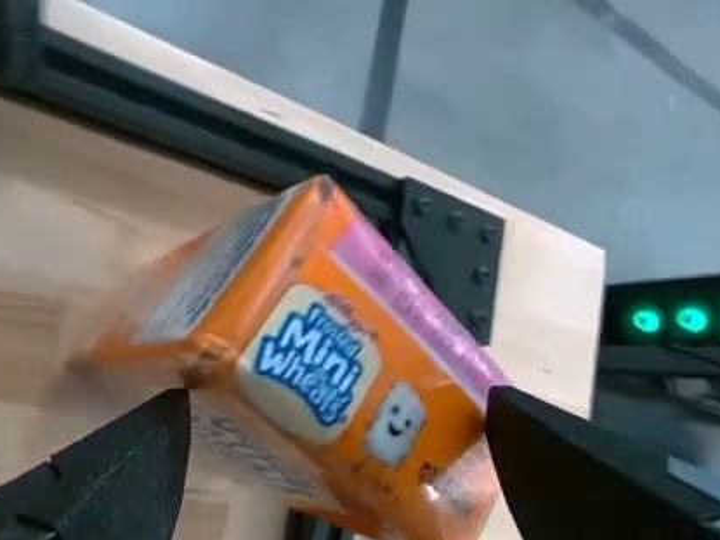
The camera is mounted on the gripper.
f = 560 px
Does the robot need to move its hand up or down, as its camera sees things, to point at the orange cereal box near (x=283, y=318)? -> To line up on the orange cereal box, the camera view shows the gripper should go up.
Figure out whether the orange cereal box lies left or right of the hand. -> To grasp the orange cereal box, the jaws have to slide left.
